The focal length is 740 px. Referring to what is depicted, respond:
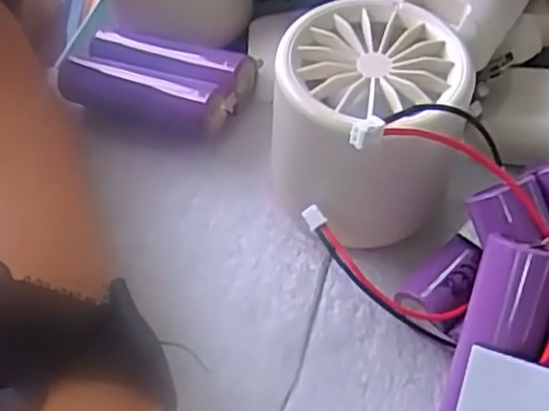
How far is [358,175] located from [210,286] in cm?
5.8

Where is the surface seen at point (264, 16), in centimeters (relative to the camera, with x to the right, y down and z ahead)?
(-0.4, -7.3, 28.6)

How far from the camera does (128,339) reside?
0.528 ft

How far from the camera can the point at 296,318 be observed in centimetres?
21.7

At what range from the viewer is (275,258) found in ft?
0.752

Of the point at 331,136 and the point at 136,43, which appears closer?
the point at 331,136

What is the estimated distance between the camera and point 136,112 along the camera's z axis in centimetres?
26.7

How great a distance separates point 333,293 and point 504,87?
0.100m

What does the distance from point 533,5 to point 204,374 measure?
17.3 centimetres

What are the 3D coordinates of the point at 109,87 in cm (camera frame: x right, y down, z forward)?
(-6.0, -4.3, 27.1)

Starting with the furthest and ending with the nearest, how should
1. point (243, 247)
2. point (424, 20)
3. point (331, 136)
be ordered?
1. point (243, 247)
2. point (424, 20)
3. point (331, 136)

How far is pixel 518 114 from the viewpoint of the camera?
251 millimetres

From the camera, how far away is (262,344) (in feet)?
0.697

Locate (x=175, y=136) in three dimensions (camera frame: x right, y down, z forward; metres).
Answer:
(-0.035, -0.024, 0.262)

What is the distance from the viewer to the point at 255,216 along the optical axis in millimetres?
241

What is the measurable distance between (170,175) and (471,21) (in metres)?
0.111

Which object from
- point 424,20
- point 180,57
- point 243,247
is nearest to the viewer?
point 424,20

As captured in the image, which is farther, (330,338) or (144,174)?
(144,174)

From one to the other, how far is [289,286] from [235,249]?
23 mm

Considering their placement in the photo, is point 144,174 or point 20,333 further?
point 144,174

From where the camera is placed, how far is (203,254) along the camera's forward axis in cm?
23.3

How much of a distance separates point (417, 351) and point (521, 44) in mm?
119

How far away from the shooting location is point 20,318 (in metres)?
0.146
